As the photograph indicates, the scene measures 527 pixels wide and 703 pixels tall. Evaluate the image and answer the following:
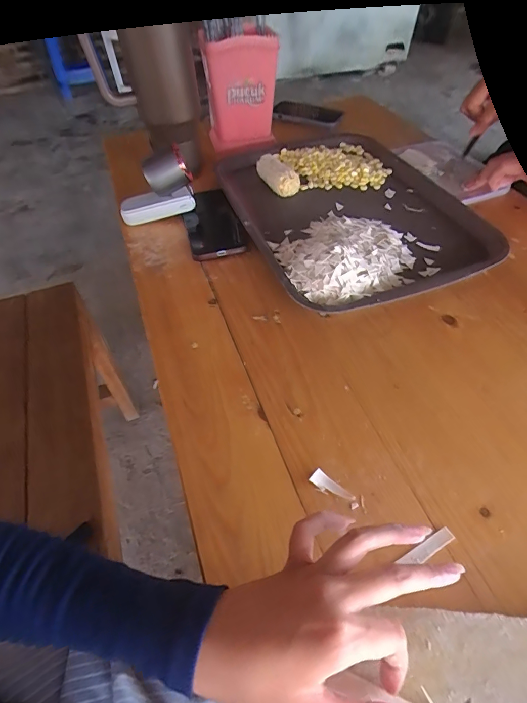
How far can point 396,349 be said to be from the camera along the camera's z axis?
406mm

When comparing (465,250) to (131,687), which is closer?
(131,687)

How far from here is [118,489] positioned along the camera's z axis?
3.541 feet

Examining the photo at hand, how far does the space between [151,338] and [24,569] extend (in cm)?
23.2

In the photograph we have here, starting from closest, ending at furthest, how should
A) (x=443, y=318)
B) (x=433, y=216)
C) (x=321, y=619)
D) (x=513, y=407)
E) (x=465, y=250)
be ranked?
(x=321, y=619) < (x=513, y=407) < (x=443, y=318) < (x=465, y=250) < (x=433, y=216)

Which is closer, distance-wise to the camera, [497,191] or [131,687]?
[131,687]

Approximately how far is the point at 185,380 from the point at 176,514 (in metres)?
0.763

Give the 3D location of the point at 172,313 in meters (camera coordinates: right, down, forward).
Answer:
(-0.105, -0.044, 0.446)

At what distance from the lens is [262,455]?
1.129 feet

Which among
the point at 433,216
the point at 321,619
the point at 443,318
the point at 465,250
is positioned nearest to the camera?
the point at 321,619

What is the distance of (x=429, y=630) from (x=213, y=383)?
0.845 feet

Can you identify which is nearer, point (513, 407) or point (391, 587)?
point (391, 587)

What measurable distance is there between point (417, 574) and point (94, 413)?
564 millimetres

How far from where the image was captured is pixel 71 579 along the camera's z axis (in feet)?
0.842

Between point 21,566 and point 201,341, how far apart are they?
0.247 metres

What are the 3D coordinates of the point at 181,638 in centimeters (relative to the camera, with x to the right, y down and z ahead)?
(-4.6, 16.0, 21.5)

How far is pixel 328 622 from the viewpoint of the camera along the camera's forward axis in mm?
205

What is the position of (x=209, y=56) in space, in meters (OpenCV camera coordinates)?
(-0.086, -0.465, 0.605)

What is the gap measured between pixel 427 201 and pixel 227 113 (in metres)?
0.381

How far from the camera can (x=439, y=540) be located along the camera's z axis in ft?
0.963

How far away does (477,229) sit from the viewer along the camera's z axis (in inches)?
20.86

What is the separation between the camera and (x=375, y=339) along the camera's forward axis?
1.362 ft

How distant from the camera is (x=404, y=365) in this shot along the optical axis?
394mm
